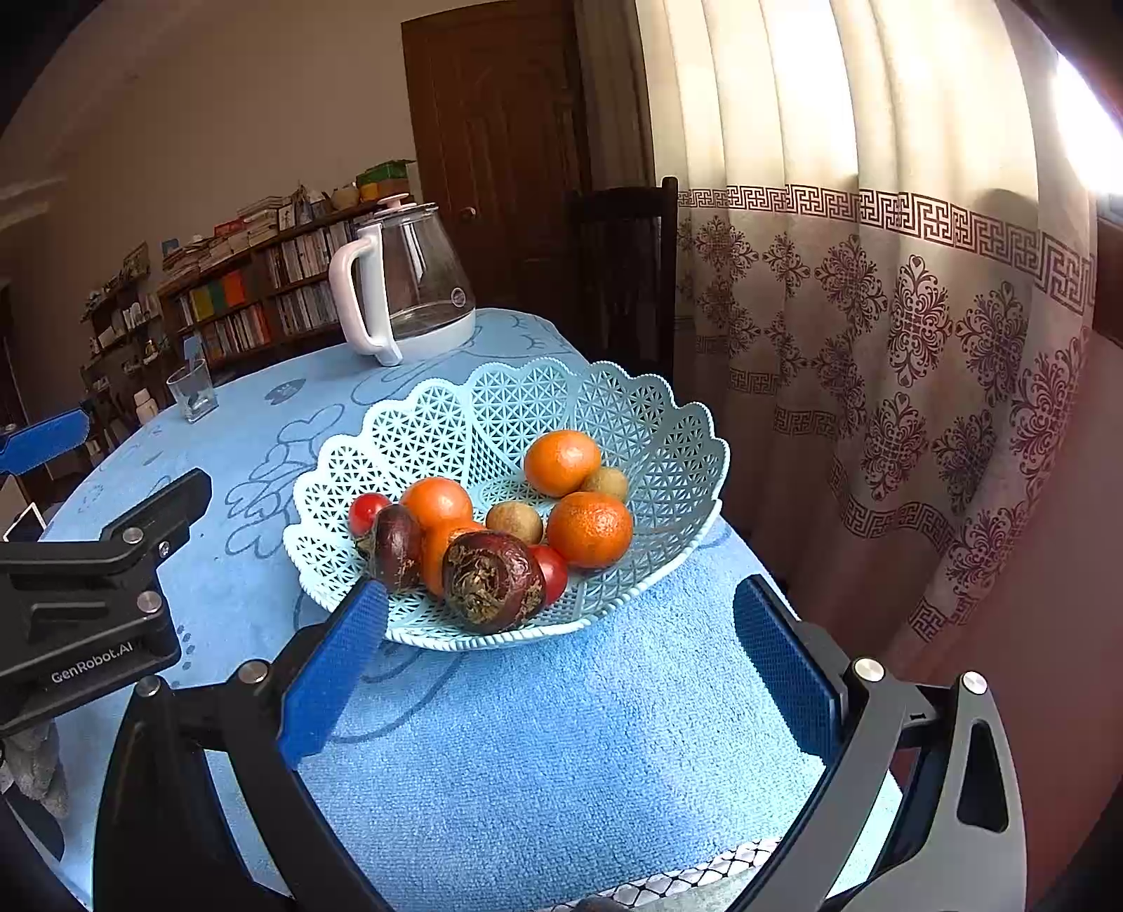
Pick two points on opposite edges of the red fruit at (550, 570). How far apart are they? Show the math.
Real span ≈ 2.3 cm
Edges: (544, 545), (558, 597)
Span in pixels = sqrt((558 - 544)^2 + (597 - 545)^2) = 54 px
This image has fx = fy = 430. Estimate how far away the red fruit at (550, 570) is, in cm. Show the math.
Distance = focal length * real span / span in pixels = 430 * 2.3 / 54 = 18.3 cm
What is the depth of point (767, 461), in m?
0.776
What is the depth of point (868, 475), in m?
0.445
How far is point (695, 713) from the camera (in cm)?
12.6
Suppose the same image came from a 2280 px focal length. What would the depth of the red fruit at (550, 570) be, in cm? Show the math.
Distance = focal length * real span / span in pixels = 2280 * 2.3 / 54 = 97.1 cm
